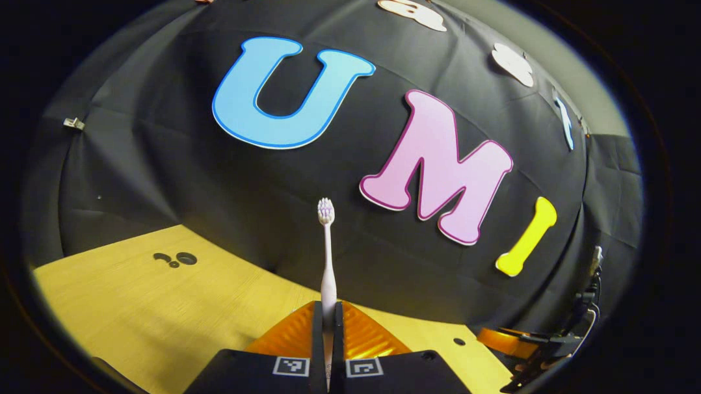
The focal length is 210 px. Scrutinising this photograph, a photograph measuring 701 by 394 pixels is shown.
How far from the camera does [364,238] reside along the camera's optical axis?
1.479 ft

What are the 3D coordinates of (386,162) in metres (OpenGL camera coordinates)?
(0.073, 0.078, -0.410)

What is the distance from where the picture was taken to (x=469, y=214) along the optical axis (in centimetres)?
44.3

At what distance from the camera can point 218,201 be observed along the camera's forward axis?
16.66 inches

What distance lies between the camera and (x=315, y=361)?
57mm

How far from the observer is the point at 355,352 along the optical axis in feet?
0.215

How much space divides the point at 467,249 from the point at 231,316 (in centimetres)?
56.3

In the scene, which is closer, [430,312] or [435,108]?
[435,108]

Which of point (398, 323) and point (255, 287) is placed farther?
point (398, 323)

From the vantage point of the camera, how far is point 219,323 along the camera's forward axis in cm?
22.9

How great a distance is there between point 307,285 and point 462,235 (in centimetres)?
42.1

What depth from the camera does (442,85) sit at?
0.380 meters

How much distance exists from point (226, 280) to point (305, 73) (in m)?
0.528

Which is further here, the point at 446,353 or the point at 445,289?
the point at 445,289

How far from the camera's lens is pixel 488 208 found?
441 millimetres

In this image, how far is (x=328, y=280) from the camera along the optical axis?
0.131 metres

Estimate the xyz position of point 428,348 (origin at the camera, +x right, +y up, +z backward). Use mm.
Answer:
(215, -429, -371)

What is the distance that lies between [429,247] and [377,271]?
14.3 centimetres

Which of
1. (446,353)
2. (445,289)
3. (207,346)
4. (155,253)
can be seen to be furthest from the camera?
(445,289)

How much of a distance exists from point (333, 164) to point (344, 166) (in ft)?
0.073

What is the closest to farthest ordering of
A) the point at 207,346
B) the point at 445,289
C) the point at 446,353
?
the point at 207,346 → the point at 446,353 → the point at 445,289

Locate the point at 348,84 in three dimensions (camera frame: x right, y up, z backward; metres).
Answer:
(0.001, 0.263, -0.370)

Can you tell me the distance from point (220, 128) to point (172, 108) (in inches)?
7.45
